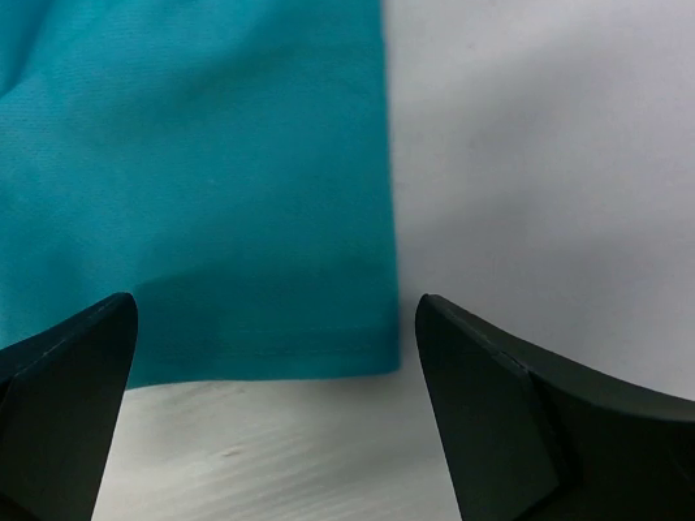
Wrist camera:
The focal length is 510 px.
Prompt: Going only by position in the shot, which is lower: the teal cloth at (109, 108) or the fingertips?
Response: The fingertips.

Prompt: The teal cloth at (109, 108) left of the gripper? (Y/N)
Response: Y.

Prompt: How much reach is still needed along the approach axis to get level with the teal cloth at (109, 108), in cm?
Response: About 3.3 centimeters.

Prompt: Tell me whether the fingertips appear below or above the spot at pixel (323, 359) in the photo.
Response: Above.

